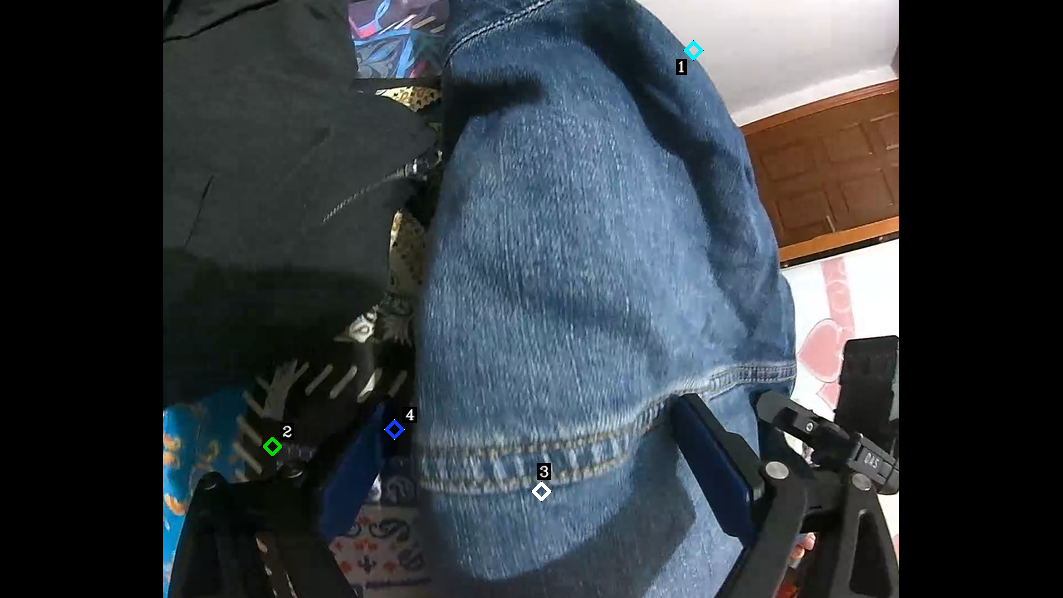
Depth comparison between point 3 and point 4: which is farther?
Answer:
point 4
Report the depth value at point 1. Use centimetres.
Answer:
115.2 centimetres
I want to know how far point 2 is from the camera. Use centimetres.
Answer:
7.9 centimetres
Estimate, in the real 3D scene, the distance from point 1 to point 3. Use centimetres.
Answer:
176.7 centimetres
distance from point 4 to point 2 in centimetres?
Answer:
4.3 centimetres
